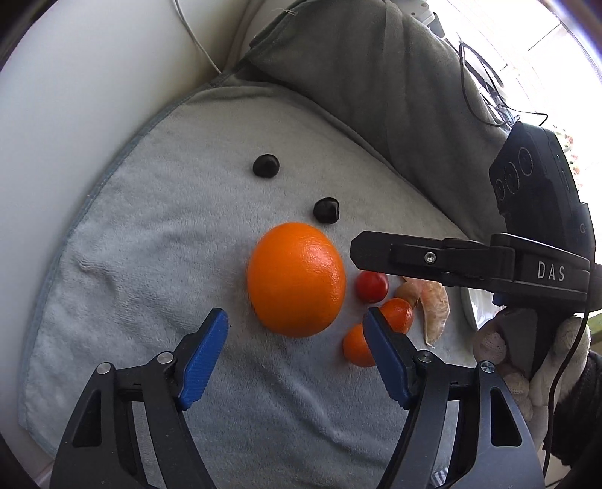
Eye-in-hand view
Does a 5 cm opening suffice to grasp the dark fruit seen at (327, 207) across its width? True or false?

true

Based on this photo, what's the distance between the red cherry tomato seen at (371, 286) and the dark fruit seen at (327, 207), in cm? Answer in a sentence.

The 3D distance between the red cherry tomato seen at (371, 286) and the dark fruit seen at (327, 207) comes to 7.7 cm.

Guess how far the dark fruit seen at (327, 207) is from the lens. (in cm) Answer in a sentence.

The distance between the lens and the dark fruit seen at (327, 207) is 19.7 cm.

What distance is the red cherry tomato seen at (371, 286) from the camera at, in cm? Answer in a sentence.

The depth of the red cherry tomato seen at (371, 286) is 18.5 cm.

